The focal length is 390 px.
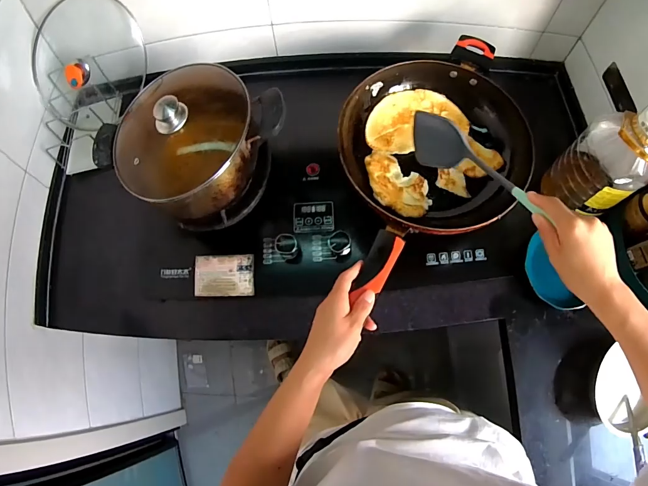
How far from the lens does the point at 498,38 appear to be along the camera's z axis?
27.66 inches

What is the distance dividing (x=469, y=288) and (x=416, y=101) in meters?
0.363

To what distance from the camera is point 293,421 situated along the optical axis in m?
0.393

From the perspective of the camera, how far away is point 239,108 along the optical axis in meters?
0.611

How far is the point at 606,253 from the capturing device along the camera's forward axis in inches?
12.65

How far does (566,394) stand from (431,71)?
71.4 cm

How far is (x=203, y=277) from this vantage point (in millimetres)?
717

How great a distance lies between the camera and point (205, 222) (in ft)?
2.287

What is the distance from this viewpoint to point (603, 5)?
539 mm

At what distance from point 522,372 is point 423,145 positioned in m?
0.450

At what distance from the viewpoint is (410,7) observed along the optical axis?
0.666m

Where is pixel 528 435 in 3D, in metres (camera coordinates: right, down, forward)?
(0.345, 0.369, 0.573)

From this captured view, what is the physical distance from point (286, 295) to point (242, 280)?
0.087m

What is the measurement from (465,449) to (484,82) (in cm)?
60.2

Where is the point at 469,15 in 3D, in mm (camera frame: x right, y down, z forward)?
(275, -474, 656)

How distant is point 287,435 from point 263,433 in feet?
0.091

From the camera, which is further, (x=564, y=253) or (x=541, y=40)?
(x=541, y=40)

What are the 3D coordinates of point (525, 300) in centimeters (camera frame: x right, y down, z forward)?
(36.7, 11.5, 64.0)

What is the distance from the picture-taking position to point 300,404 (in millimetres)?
395
